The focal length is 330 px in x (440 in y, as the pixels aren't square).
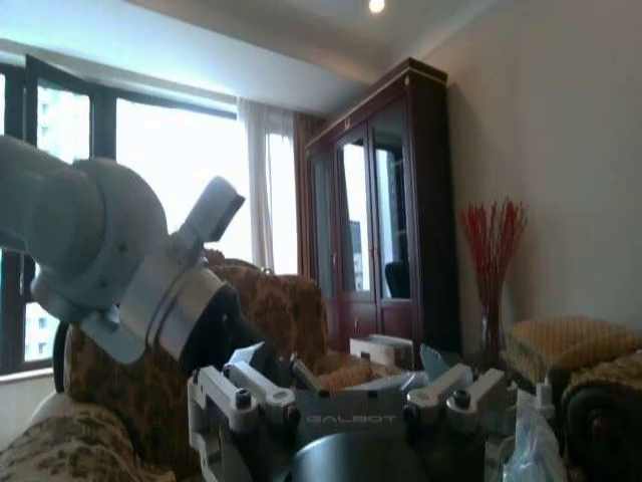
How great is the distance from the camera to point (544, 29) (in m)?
1.947

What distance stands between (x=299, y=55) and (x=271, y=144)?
914 millimetres

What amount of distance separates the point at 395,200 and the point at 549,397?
58.07 inches

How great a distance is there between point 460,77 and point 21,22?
9.916 ft

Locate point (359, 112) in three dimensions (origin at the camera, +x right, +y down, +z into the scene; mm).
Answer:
(301, -841, 2734)

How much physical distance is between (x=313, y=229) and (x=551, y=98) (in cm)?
219.1

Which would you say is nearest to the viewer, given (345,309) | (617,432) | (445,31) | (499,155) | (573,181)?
(617,432)

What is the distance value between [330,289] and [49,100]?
8.553 ft

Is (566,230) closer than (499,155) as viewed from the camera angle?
Yes

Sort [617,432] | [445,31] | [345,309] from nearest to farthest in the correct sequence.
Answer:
[617,432], [445,31], [345,309]

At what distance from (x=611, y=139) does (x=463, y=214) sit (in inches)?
30.77

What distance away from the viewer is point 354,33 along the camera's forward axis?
9.046 ft

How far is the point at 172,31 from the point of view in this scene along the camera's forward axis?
89.58 inches

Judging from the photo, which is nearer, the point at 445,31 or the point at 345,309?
the point at 445,31

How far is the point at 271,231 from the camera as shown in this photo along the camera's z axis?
336.1cm

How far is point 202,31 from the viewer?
7.509ft

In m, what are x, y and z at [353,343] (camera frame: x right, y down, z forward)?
(0.208, 0.506, 2.267)

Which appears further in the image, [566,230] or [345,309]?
[345,309]

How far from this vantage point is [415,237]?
2251 mm

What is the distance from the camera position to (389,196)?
2.534 meters

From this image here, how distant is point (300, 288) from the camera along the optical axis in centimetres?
148.8

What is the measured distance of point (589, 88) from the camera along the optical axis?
1751mm

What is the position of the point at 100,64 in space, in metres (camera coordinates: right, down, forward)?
(-1.835, -1.123, 2.663)
